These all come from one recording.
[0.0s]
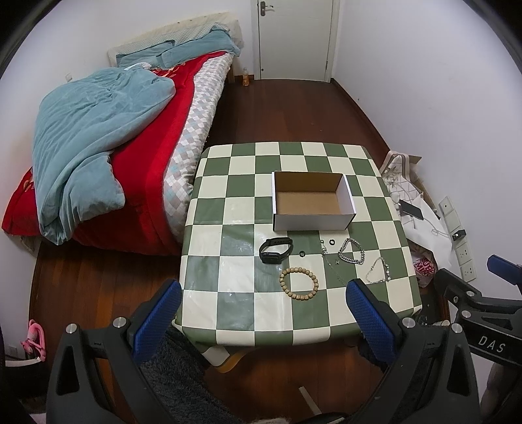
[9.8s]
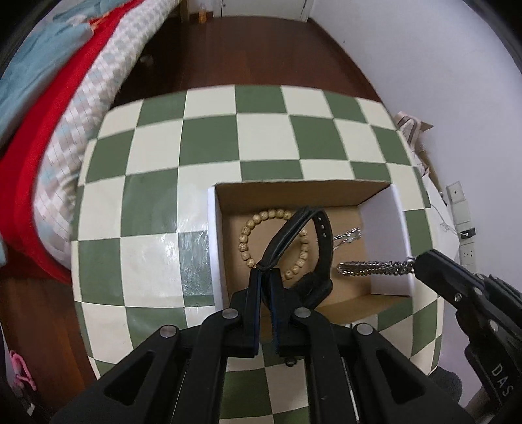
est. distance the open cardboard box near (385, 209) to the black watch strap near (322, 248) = 0.105 m
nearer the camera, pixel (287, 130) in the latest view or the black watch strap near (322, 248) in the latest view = The black watch strap near (322, 248) in the latest view
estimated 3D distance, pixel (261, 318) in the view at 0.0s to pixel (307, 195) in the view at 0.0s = 0.324 m
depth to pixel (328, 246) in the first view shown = 0.441 m
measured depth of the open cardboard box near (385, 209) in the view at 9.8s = 0.188 m
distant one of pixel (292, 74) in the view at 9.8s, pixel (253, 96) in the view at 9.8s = Pixel (292, 74) in the view at 9.8s
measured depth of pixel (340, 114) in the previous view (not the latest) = 1.555 m
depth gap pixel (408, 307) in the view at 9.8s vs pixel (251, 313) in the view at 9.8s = 0.136 m
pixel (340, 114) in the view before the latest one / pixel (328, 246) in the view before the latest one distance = 1.624 m
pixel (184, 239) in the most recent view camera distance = 0.203 m
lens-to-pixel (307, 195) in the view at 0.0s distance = 0.513 m
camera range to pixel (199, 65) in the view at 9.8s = 0.858 m
